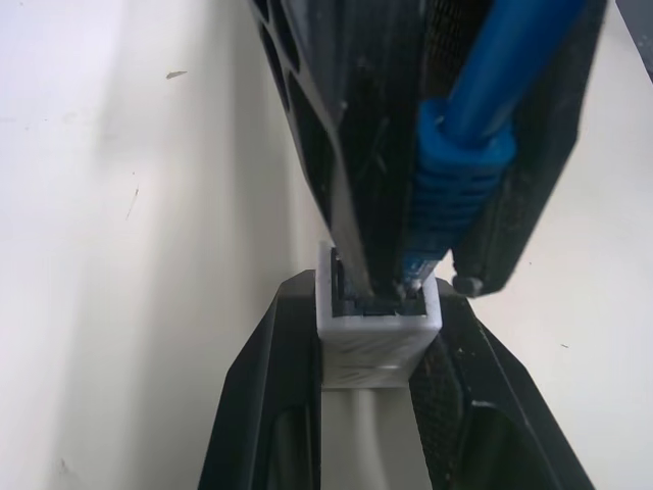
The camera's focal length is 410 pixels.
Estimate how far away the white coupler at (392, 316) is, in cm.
6.9
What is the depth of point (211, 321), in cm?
10.4
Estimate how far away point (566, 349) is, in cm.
10.2
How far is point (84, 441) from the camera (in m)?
0.091
